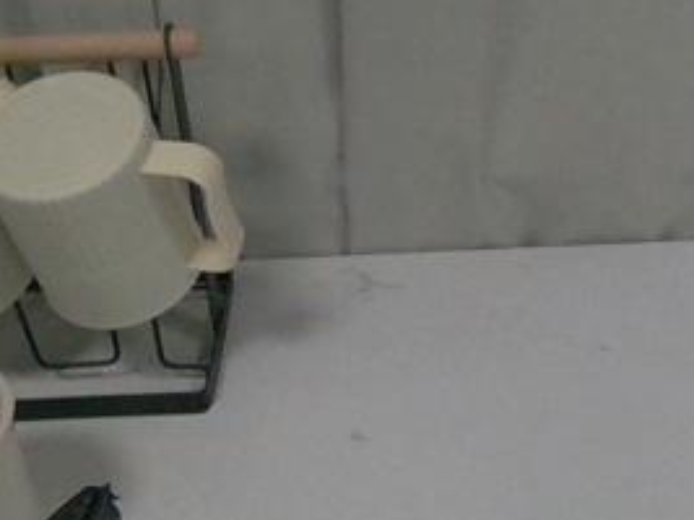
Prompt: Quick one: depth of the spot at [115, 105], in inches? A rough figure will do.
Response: 18 inches

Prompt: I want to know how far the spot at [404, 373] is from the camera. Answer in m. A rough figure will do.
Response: 0.56 meters

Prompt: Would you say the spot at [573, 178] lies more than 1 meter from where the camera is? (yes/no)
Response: no

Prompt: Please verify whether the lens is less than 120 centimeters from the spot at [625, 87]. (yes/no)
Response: yes

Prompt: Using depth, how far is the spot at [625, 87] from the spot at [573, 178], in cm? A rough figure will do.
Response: 7 centimeters

